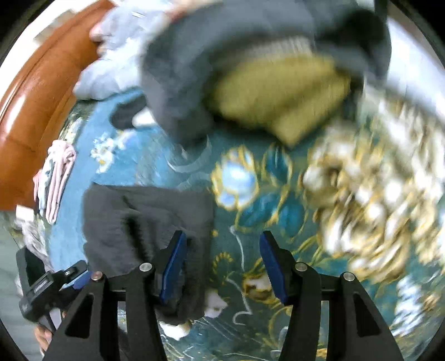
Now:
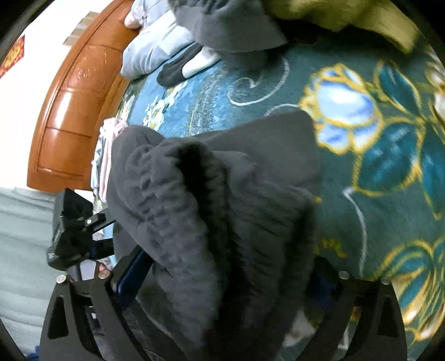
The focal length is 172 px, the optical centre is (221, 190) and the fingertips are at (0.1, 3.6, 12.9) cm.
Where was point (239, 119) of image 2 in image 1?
[172, 178]
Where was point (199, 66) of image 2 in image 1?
[146, 123]
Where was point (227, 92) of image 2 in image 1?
[166, 154]
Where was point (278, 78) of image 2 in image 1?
[201, 151]
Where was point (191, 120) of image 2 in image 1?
[138, 170]
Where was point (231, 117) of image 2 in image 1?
[167, 176]
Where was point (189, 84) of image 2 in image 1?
[137, 135]
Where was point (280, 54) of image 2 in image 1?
[206, 132]
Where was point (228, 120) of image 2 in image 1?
[165, 178]
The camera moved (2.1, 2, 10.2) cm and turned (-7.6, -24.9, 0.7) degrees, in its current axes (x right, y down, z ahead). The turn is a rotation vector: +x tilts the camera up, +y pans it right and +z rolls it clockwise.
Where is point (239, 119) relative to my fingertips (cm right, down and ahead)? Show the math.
In image 1: (172, 178)
Lens distortion: too large to triangulate
Depth ≈ 16.2 cm
Right of the camera ≈ 1.9 cm
Down from the camera ≈ -7.2 cm
Offset = (right, down, depth) - fingertips = (1.9, -7.2, 16.2) - (0.1, 3.6, 12.9) = (1.8, -10.8, 3.3) cm
Would the fingertips close on that exact spot? no
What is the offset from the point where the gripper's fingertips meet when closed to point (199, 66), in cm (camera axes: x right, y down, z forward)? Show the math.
In image 1: (146, 123)
Lens distortion: too large to triangulate
Depth ≈ 22.7 cm
Right of the camera ≈ -3.6 cm
Down from the camera ≈ -20.4 cm
Offset = (right, down, depth) - fingertips = (-3.6, -20.4, 22.7) - (0.1, 3.6, 12.9) = (-3.7, -24.0, 9.8) cm
Would the fingertips close on that exact spot? no
